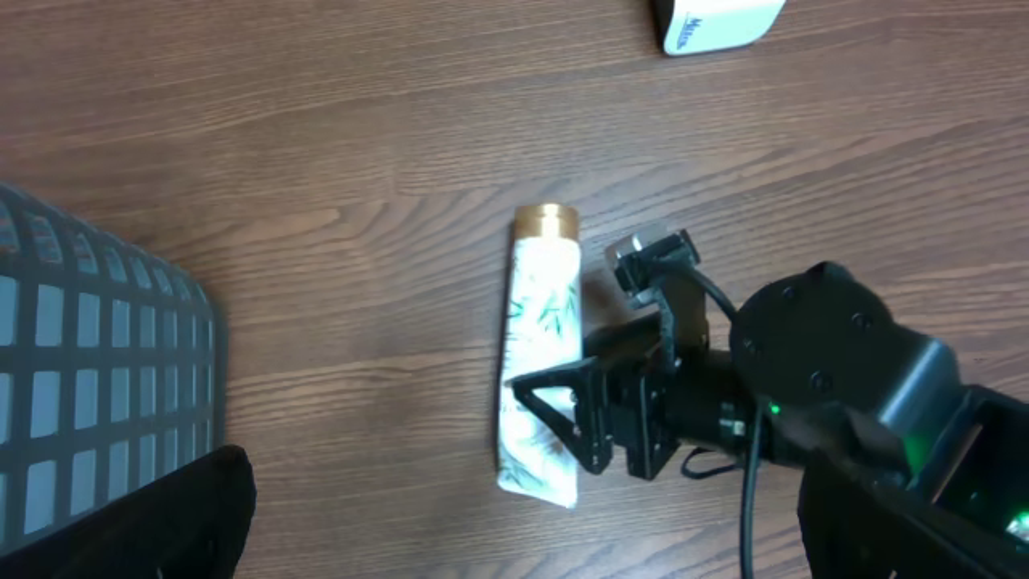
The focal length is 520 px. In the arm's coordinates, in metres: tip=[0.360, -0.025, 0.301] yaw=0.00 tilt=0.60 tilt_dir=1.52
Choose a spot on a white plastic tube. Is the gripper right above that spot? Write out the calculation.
White plastic tube: pixel (539, 322)
Where the gripper would land: (501, 393)
Error right in the picture ≈ 0.025 m
Error up in the picture ≈ 0.051 m
Picture right, in the arm's axes = (cos(yaw), sin(yaw)) = (cos(0.00), sin(0.00)) = (1.000, 0.000)
Picture up, in the arm's axes = (-sin(yaw), cos(yaw)) = (0.000, 1.000)
Move = error right * picture right + error up * picture up = 0.025 * (1.000, 0.000) + 0.051 * (0.000, 1.000) = (0.025, 0.051) m
Target = tip + move = (0.360, -0.025) + (0.025, 0.051) = (0.385, 0.026) m
Distance to move = sqrt(0.025^2 + 0.051^2) = 0.057 m
Lined up (within 0.02 m)? 0.057 >= 0.02, so no
